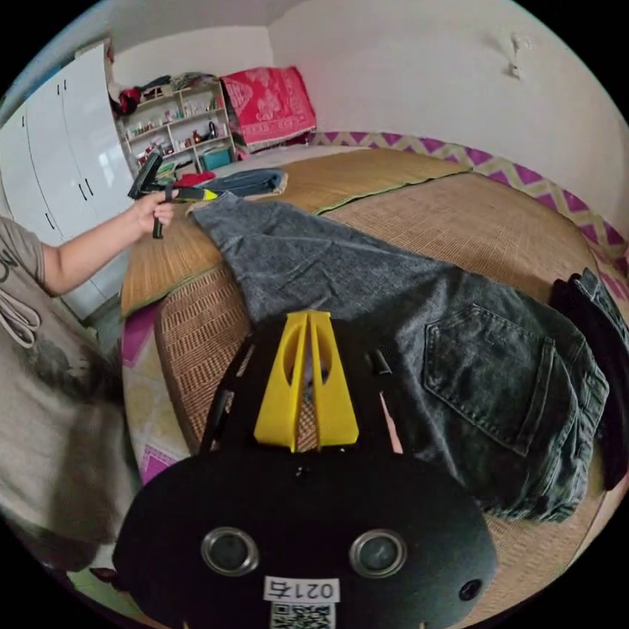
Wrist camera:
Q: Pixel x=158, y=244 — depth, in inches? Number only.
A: 34.9
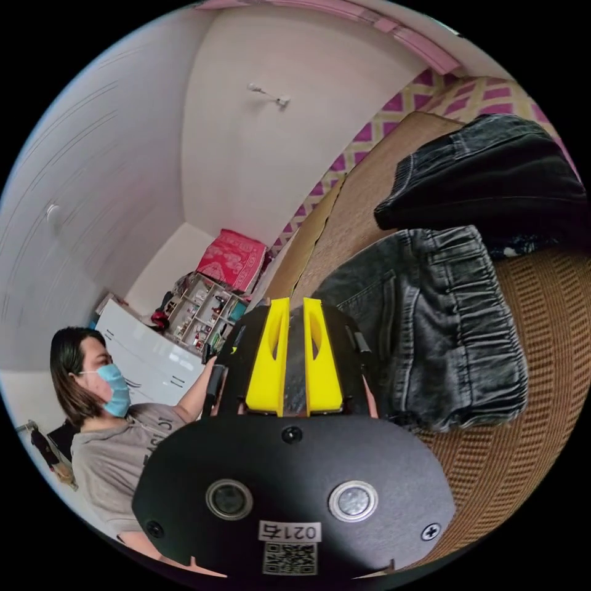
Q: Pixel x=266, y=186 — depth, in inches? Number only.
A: 115.9
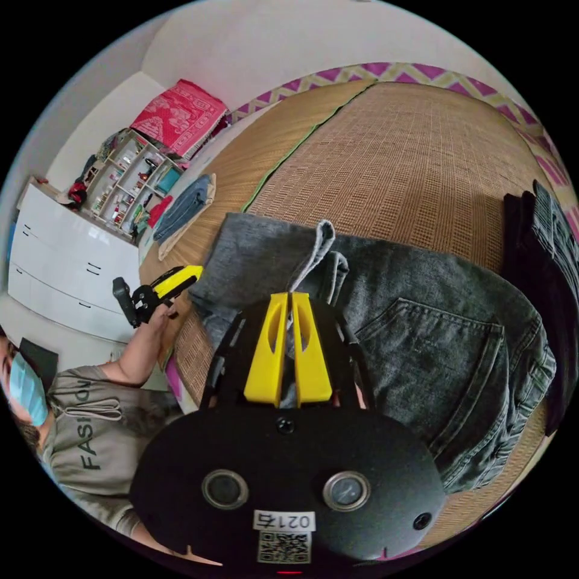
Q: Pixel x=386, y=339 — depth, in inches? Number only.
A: 10.2
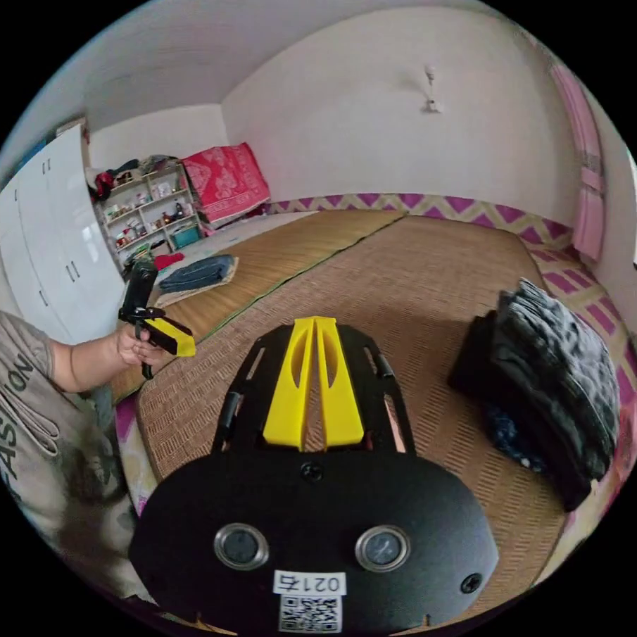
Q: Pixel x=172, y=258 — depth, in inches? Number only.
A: 96.3
